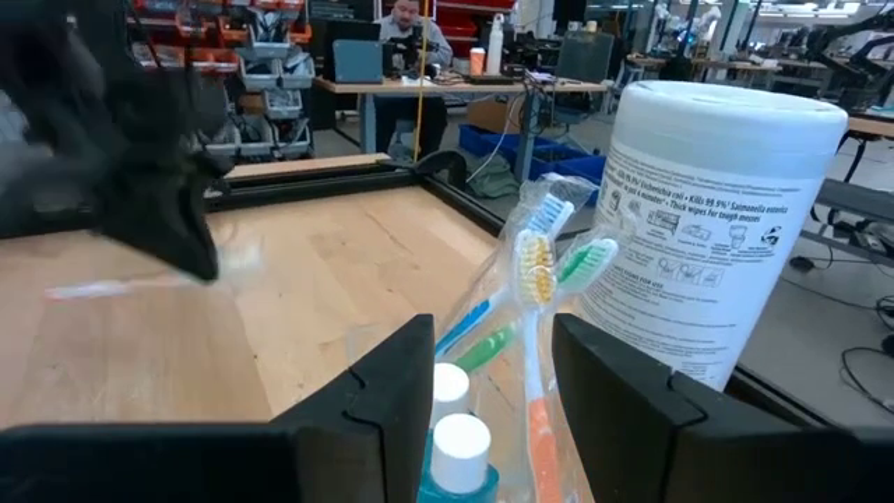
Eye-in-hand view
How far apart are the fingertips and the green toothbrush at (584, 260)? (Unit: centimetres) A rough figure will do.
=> 9 cm
